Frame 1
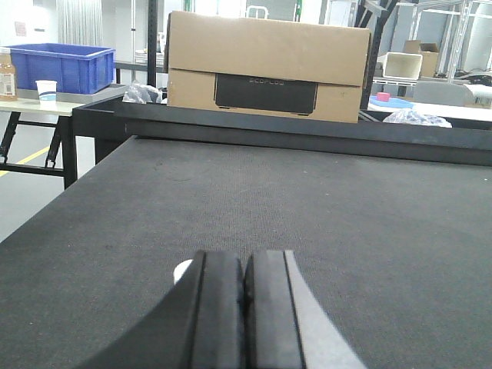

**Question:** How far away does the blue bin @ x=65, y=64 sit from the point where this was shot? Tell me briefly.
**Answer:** It's roughly 56.7in from the lens.

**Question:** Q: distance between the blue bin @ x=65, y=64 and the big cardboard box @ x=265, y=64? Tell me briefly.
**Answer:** Approximately 36.1in.

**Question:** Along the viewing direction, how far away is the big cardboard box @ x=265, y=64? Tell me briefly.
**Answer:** Looks like 34.8in.

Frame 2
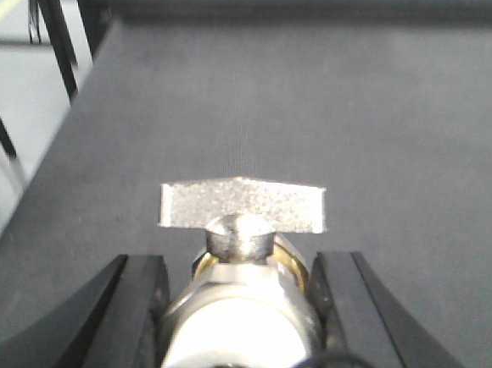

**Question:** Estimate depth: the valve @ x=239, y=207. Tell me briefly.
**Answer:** Somewhere near 4.9in.

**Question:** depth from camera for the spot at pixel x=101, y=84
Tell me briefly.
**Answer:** Maybe 26.8in.

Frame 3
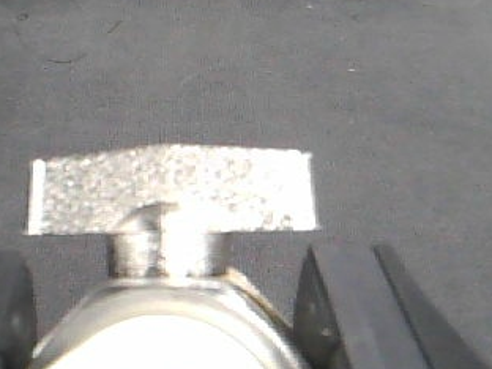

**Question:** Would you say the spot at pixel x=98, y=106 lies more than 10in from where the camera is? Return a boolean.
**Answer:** true

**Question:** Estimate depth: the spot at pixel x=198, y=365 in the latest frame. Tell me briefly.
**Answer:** Roughly 3.7in.

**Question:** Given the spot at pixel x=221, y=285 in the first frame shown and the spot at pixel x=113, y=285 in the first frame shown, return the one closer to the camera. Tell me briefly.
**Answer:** The spot at pixel x=221, y=285 in the first frame shown.

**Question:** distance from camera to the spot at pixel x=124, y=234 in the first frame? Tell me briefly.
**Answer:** 18.1in, roughly.

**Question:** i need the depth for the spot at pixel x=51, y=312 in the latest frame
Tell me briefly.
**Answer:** Looks like 17.4in.

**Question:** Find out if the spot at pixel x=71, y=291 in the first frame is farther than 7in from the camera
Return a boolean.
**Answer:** true

